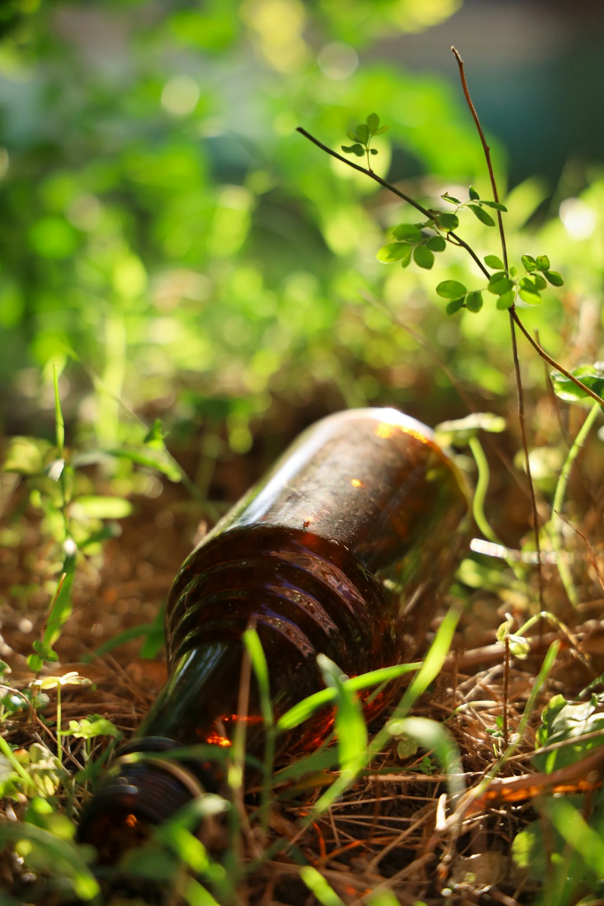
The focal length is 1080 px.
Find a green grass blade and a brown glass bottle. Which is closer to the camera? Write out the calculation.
Green grass blade: at (331, 694), depth ≈ 27.6 cm
Brown glass bottle: at (299, 593), depth ≈ 32.4 cm
Comparison: 27.6 < 32.4
Closer: green grass blade
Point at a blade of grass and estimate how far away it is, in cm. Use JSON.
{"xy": [267, 720], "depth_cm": 28.3}
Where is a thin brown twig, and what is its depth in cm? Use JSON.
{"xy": [514, 333], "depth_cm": 33.9}
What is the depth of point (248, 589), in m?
0.325
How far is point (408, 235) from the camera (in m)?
0.332
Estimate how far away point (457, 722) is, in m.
0.353
